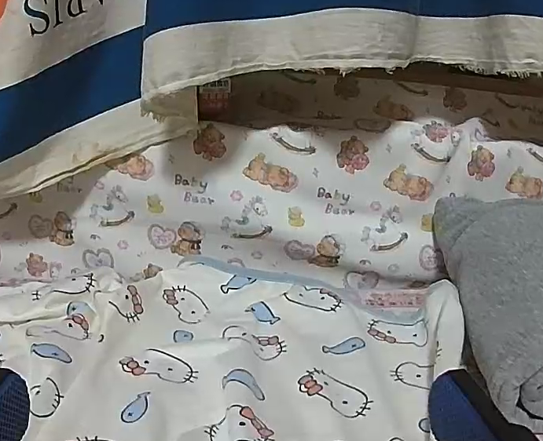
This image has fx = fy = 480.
So how far away from us is point [134, 151] in this picture, in meters? Answer in a sentence.

The distance from the camera to point [134, 151] is 0.415 m.

Can you tell me which is farther away, point [488, 267] or point [56, 231]? Answer in a sentence.

Given point [488, 267] and point [56, 231], the farther one from the lens is point [56, 231].

Need depth of point [215, 27] from the camera. [meters] Answer in a sentence.

Judging by eye, point [215, 27] is 0.331 m from the camera.

What's the distance to point [317, 355] from the camera position, in meters? Answer in a sentence.

The depth of point [317, 355] is 0.311 m.

From this vantage point, how far off is point [291, 398], in meters? Answer in a sentence.

Point [291, 398] is at a depth of 0.262 m.

dist point [317, 355] to point [291, 398], in meters? Answer in a sentence.

A straight line from point [317, 355] to point [291, 398] would be 0.054 m long.

